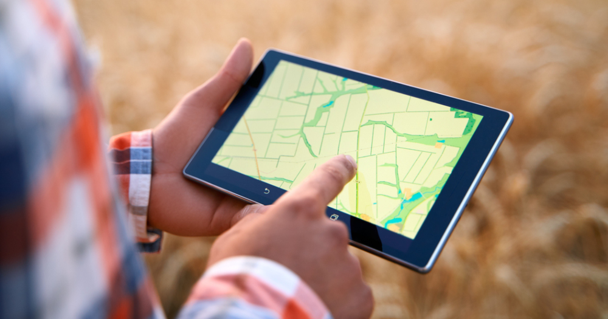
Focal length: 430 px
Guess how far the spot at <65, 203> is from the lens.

Approximately 17.8 cm.

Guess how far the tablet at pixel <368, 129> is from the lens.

Approximately 37.1 cm.

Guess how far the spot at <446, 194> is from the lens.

Approximately 32.2 cm.

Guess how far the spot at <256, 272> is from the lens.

Approximately 23.3 cm.

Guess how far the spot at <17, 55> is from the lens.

Approximately 16.3 cm.

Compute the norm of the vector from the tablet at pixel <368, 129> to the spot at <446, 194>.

Somewhere around 8.8 cm.

